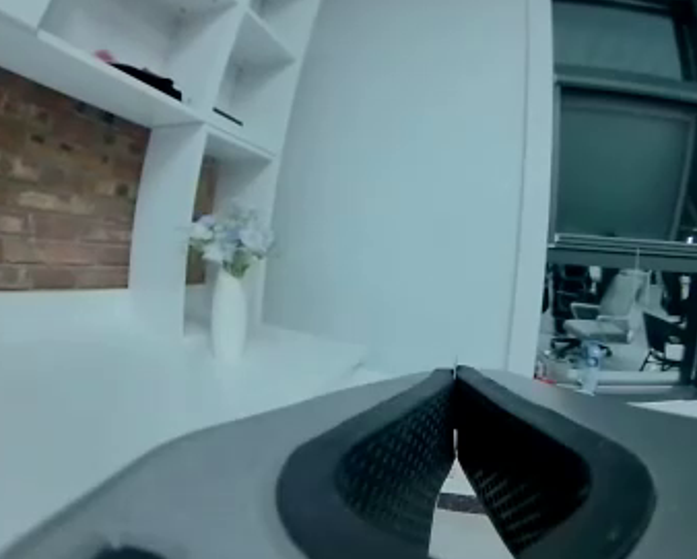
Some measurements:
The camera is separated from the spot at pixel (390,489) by 3.3 inches.
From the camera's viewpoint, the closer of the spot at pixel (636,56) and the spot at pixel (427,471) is the spot at pixel (427,471).
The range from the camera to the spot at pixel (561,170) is 45.3 inches.
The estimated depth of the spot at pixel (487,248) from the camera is 38.4 inches.
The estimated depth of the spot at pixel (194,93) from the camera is 26.2 inches.
